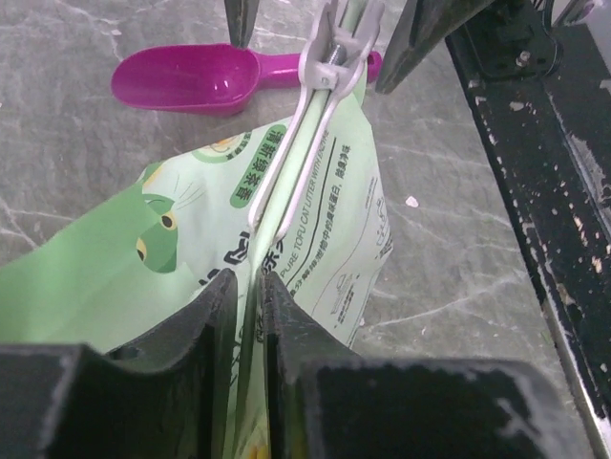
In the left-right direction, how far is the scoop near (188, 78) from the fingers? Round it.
6 centimetres left
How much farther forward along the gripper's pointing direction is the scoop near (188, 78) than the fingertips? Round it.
24 centimetres
